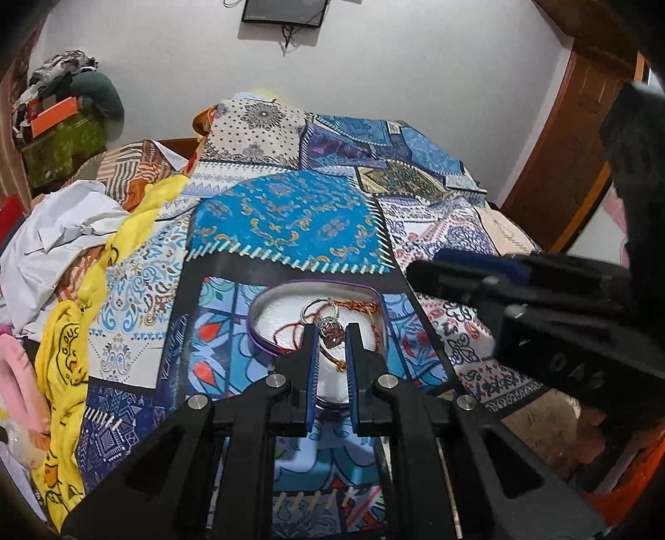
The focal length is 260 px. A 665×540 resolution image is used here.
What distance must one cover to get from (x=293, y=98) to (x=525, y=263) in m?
1.45

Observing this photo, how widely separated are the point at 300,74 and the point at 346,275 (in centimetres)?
134.4

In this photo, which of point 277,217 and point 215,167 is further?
point 215,167

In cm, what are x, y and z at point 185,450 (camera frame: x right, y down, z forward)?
(-3.8, 4.7, 4.5)

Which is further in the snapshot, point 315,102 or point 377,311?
point 315,102

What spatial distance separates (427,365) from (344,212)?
0.679 ft

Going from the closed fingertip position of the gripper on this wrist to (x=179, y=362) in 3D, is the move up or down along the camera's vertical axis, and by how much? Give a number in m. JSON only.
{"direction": "down", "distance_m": 0.034}

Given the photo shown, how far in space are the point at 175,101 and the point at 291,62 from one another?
678mm

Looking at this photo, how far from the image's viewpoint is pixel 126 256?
10.41 inches

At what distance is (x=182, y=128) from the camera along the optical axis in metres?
1.13

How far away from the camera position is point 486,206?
63.8cm

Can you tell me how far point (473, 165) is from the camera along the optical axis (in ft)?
5.56

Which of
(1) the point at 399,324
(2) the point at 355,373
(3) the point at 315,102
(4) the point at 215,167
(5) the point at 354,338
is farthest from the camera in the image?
(3) the point at 315,102

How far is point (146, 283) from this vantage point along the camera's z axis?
199 millimetres

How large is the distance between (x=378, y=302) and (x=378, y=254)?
101mm

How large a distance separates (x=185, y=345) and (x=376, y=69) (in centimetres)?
154.7

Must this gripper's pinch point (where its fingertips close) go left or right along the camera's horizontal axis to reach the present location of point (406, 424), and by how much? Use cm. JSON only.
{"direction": "right", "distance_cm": 2.0}

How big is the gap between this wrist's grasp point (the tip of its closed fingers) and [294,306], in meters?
0.06

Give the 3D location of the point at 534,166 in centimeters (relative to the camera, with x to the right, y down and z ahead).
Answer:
(167.0, -84.3, 150.4)

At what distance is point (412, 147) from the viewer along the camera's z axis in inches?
28.13

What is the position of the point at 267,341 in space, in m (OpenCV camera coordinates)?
(-0.041, 0.046, 0.150)

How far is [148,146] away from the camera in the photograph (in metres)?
0.65

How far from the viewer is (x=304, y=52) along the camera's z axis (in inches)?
38.52

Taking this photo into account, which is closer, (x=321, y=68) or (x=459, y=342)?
(x=459, y=342)

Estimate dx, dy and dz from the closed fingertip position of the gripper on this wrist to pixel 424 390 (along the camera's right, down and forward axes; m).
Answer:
(0.062, 0.049, 0.023)

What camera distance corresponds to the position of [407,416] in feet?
0.20

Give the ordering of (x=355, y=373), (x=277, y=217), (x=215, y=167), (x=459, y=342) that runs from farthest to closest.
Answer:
1. (x=215, y=167)
2. (x=277, y=217)
3. (x=459, y=342)
4. (x=355, y=373)
